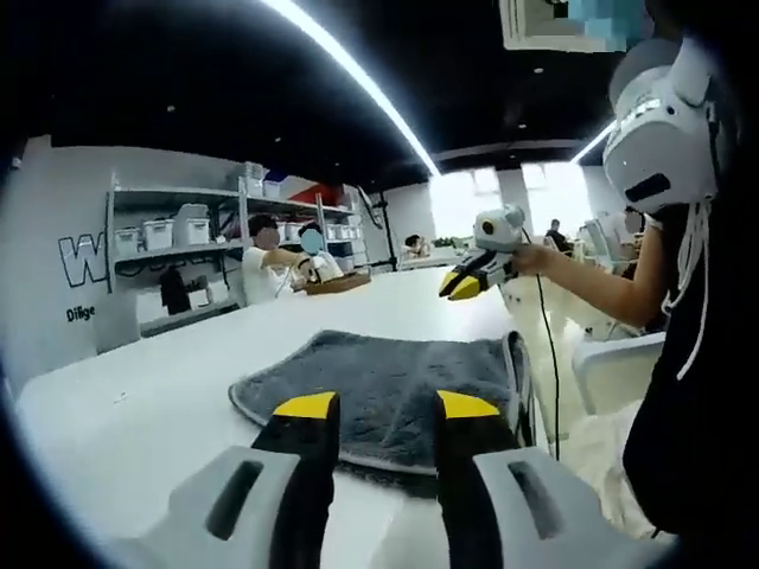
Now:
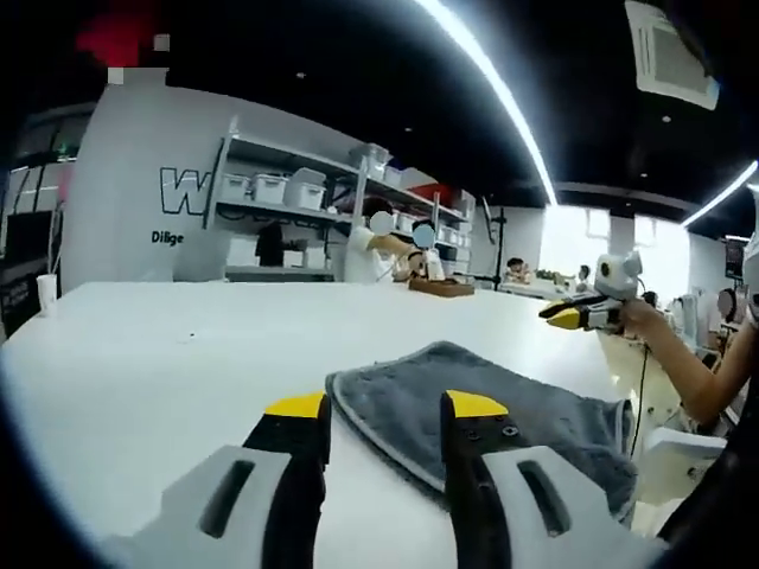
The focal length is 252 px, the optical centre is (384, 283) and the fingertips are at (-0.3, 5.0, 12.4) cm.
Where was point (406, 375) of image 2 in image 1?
[291, 370]
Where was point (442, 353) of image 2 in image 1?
[325, 342]
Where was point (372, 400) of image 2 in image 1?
[264, 397]
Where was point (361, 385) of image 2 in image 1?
[254, 388]
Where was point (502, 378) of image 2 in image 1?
[380, 348]
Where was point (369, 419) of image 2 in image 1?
[261, 411]
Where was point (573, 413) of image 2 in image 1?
[449, 358]
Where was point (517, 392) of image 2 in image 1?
[394, 356]
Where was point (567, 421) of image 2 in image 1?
[439, 367]
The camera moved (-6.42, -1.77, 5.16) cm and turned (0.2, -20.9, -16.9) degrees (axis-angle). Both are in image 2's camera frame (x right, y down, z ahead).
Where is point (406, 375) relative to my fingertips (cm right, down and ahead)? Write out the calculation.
In image 1: (291, 370)
Lens distortion: too large to triangulate
Depth ~ 30.0 cm
Right of the camera ~ 2.7 cm
Down from the camera ~ 11.4 cm
Offset = (right, down, depth) - fingertips = (2.7, 11.4, 30.0) - (-0.3, 5.0, 12.4) = (3.0, 6.4, 17.6) cm
If I closed now, would that point be between the fingertips? no
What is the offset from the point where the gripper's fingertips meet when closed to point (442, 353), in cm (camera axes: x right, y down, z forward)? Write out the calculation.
In image 1: (325, 342)
Lens distortion: too large to triangulate
Depth ~ 36.9 cm
Right of the camera ~ 9.0 cm
Down from the camera ~ 10.7 cm
Offset = (right, down, depth) - fingertips = (9.0, 10.7, 36.9) - (-0.3, 5.0, 12.4) = (9.3, 5.7, 24.5) cm
If I closed now, would that point be between the fingertips? no
